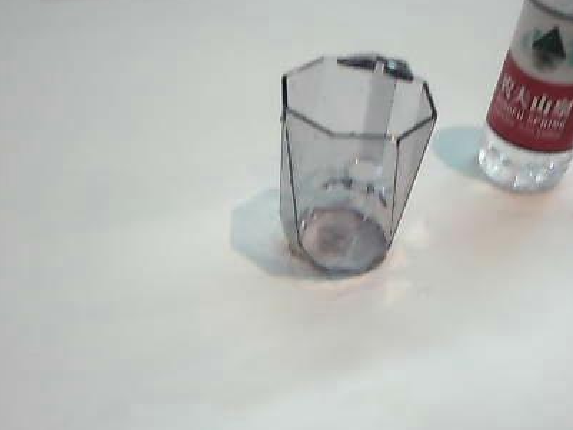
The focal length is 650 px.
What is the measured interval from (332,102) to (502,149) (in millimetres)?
135

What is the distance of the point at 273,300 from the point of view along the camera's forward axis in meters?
0.36

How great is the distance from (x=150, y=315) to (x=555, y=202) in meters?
0.28

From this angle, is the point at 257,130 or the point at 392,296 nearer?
the point at 392,296

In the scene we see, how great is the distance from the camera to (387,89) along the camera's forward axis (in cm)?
35.9

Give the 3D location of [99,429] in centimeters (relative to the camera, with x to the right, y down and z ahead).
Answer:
(-8.4, 9.7, 29.5)

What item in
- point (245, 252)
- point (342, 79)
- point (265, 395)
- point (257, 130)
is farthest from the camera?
point (257, 130)

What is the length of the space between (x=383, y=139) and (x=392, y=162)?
0.02m

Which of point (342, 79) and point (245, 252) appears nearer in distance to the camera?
point (342, 79)

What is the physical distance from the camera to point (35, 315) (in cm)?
34.3

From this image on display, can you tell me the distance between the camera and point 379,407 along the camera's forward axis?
0.31m

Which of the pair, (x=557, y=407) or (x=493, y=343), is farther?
(x=493, y=343)

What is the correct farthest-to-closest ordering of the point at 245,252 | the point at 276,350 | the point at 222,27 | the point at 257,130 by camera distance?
the point at 222,27, the point at 257,130, the point at 245,252, the point at 276,350

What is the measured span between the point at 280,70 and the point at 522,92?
21.7 cm

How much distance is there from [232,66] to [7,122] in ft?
0.58

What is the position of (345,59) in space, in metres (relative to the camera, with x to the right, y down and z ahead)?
(0.032, -0.085, 0.359)

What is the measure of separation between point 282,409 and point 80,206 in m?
0.19

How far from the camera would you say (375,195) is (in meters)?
0.33

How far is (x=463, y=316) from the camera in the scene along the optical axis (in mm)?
354

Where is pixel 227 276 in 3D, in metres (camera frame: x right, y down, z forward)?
(-0.033, 0.035, 0.369)

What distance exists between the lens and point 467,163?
1.523 ft

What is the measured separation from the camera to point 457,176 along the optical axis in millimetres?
451

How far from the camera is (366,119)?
1.229 ft
